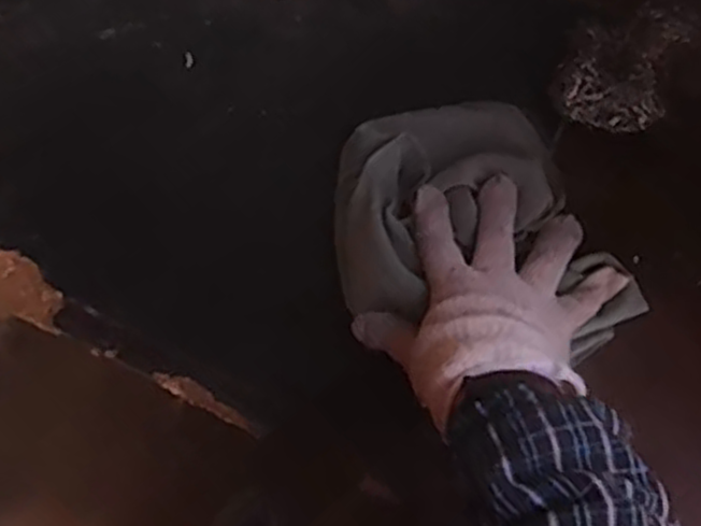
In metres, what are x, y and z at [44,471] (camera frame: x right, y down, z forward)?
(-0.456, 0.311, 1.376)

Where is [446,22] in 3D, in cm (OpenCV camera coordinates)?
(7.7, -19.3, 63.2)

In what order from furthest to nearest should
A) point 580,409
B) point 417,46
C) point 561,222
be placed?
point 417,46
point 561,222
point 580,409

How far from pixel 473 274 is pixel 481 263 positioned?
1.3cm

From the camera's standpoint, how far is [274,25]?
25.98 inches

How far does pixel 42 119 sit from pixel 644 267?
47.6cm

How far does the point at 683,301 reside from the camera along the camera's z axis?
1.741 ft

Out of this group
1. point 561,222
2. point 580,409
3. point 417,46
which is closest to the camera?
point 580,409

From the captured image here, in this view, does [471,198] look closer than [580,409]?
No

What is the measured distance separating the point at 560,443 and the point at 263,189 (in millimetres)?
364

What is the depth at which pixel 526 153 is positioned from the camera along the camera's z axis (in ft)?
1.852

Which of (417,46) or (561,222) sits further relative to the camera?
(417,46)

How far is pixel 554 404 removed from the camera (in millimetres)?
380

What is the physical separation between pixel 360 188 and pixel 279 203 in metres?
0.112

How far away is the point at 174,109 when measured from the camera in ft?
2.186

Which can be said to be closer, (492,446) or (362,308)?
(492,446)

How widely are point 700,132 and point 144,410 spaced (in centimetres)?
105.4

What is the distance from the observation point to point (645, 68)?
0.532m

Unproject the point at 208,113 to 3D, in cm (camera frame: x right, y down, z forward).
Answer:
(-11.0, -12.0, 66.3)

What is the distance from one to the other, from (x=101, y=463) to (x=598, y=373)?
1022 millimetres

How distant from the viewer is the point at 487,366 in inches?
17.58

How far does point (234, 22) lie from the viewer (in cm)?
66.7

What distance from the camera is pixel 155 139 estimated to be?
0.667 metres
